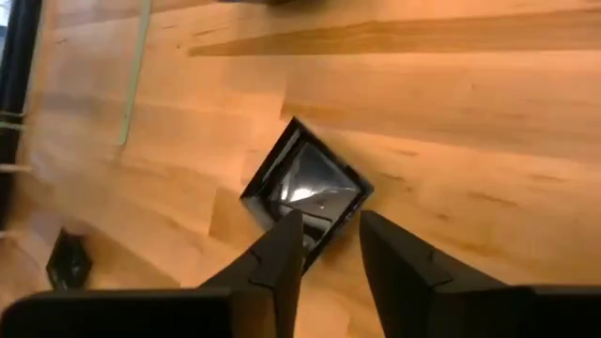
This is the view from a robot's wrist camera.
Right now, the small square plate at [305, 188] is 0.070 metres from the gripper tips.
